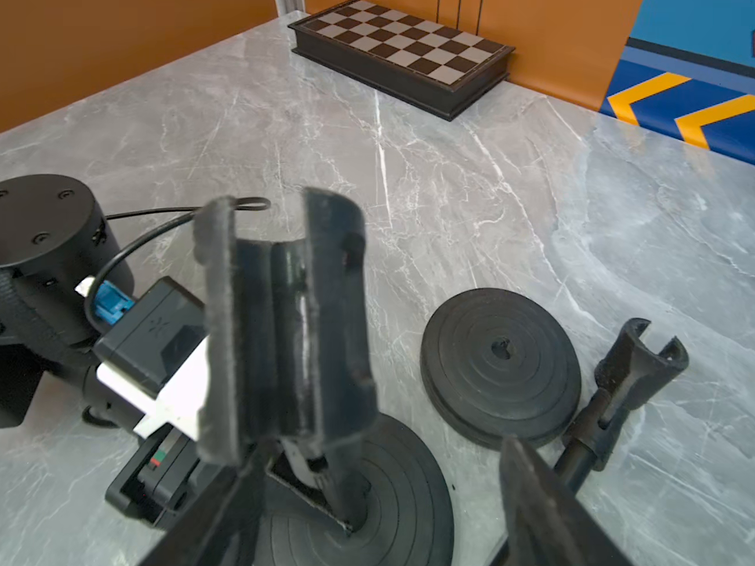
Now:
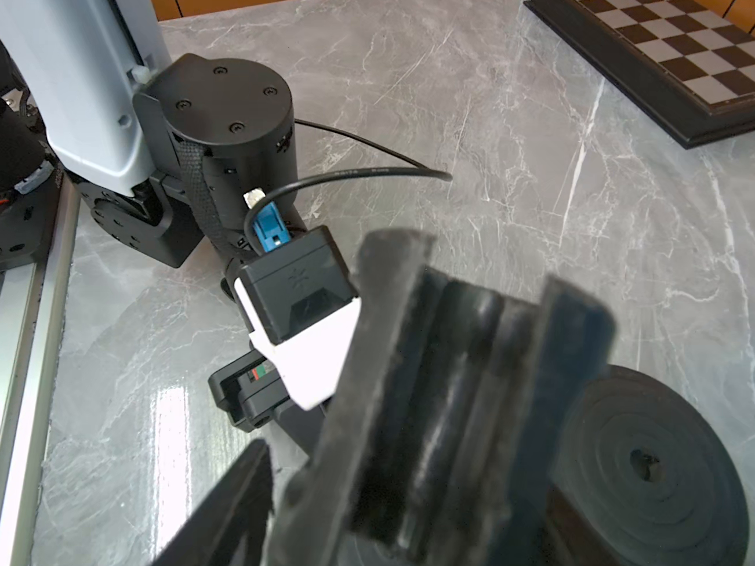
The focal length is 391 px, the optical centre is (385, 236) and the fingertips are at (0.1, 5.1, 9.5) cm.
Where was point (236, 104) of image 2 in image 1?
[31, 218]
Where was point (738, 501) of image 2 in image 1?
[563, 338]
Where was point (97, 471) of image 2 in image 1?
out of view
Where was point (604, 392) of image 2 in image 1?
[459, 315]
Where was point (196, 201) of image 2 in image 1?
[20, 326]
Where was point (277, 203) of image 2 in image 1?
[112, 280]
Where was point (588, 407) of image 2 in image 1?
[453, 331]
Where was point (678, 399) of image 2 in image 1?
[506, 292]
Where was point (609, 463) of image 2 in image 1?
[480, 362]
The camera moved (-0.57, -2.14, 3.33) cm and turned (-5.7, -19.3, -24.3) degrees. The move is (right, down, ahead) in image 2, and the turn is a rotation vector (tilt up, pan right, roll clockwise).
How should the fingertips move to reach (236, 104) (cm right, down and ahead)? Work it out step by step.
In image 1: (31, 218)
Lens distortion: small, but non-square pixels can throw off triangulation
Estimated depth ≈ 17.9 cm
Right of the camera ≈ -6.8 cm
Down from the camera ≈ -5.6 cm
From the fingertips = (right, down, depth) − fingertips = (-6.8, -5.6, 17.9) − (0.1, 5.1, 9.5) = (-6.9, -10.7, 8.4) cm
Is that point where the fingertips would close? no
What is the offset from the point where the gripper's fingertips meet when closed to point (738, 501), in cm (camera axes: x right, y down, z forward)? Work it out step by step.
In image 1: (563, 338)
Lens distortion: small, but non-square pixels can throw off triangulation
Estimated depth ≈ 20.5 cm
Right of the camera ≈ 18.6 cm
Down from the camera ≈ 13.0 cm
From the fingertips = (right, down, depth) − fingertips = (18.6, 13.0, 20.5) − (0.1, 5.1, 9.5) = (18.5, 7.9, 11.0) cm
Is that point where the fingertips would close? no
